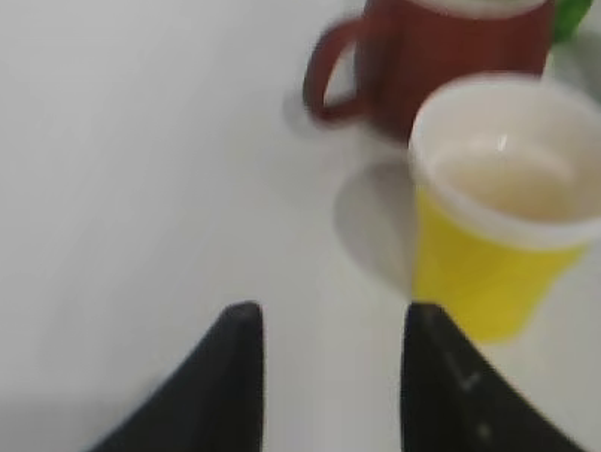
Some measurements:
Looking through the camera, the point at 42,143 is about 336 mm away.
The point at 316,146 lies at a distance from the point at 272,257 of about 71 mm.
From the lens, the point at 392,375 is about 270 mm away.
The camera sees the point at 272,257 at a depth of 301 mm.
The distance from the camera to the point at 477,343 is 280 mm.
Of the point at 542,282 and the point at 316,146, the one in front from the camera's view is the point at 542,282.
